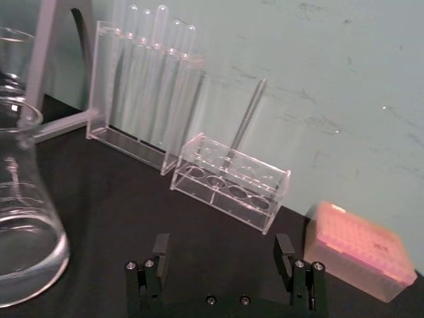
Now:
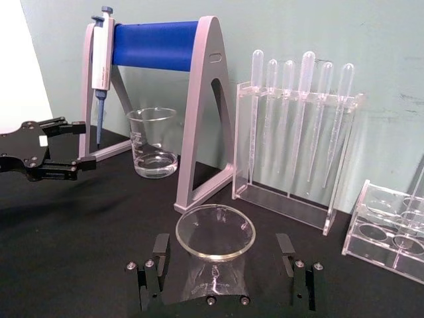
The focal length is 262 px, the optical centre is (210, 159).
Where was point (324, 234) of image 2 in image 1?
[162, 174]
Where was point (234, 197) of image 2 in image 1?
[88, 137]
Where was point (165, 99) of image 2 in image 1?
[27, 23]
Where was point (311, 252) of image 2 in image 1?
[145, 186]
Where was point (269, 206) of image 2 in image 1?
[121, 148]
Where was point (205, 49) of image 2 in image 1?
out of view
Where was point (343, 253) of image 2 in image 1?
[171, 188]
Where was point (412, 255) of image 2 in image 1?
[220, 191]
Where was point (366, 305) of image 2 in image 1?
[173, 222]
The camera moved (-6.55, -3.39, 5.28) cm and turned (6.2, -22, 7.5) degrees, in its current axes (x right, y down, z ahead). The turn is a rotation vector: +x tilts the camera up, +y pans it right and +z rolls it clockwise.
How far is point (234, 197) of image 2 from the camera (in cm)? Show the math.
Match in image 1: (88, 137)
Lens distortion: small
With the camera's turn undone = (88, 137) rotated by (-6.2, 22, -7.5) degrees = (196, 175)
Shift in x = 196 − 234 = -38 px
Pixels from centre = 196 − 210 = -14 px
Depth = (focal length × move right − pixels from centre × move ahead) / shift = (262 × (-6.55) − (-14) × 5.28) / (-38) = (-1716.1 − (-73.92)) / (-38) = -1642.18 / (-38) = 43.2 cm
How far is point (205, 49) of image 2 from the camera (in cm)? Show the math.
Match in image 1: out of view, so can't triangulate
Depth by eye ≈ 33.8 cm
